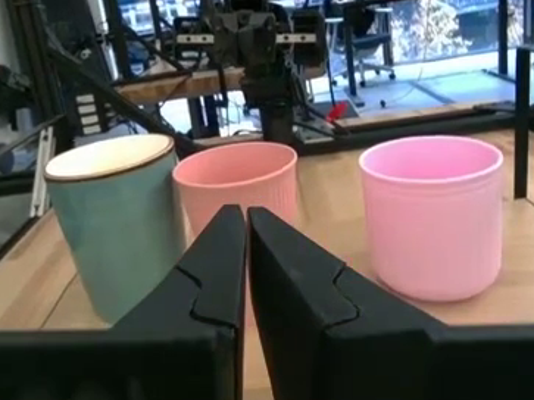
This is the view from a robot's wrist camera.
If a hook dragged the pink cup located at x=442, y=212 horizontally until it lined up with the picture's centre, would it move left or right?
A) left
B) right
A
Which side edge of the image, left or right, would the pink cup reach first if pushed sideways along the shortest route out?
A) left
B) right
B
